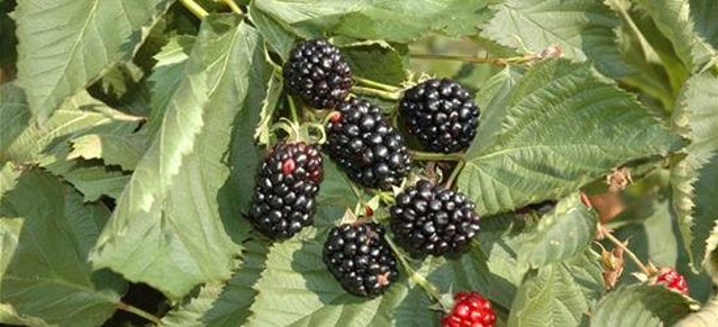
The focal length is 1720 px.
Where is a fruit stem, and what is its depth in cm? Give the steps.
Location: (476, 59)
Edge pixels: (410, 55), (532, 58)
Apparent size = √((532 − 410)² + (58 − 55)²) = 122 px
Real size ≈ 3.7 cm
Distance = focal length × real size / apparent size = 1720 × 3.7 / 122 = 52.2 cm
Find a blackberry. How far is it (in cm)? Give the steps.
Location: (287, 190)
Edge pixels: (270, 236), (304, 143)
Apparent size = √((304 − 270)² + (236 − 143)²) = 99 px
Real size ≈ 2.6 cm
Distance = focal length × real size / apparent size = 1720 × 2.6 / 99 = 45.2 cm
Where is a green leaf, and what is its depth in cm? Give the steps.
Location: (194, 170)
Edge pixels: (152, 285), (246, 24)
Apparent size = √((246 − 152)² + (285 − 24)²) = 277 px
Real size ≈ 7.5 cm
Distance = focal length × real size / apparent size = 1720 × 7.5 / 277 = 46.6 cm
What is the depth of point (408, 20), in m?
0.485
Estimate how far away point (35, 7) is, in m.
0.476
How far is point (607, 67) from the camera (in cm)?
54.9
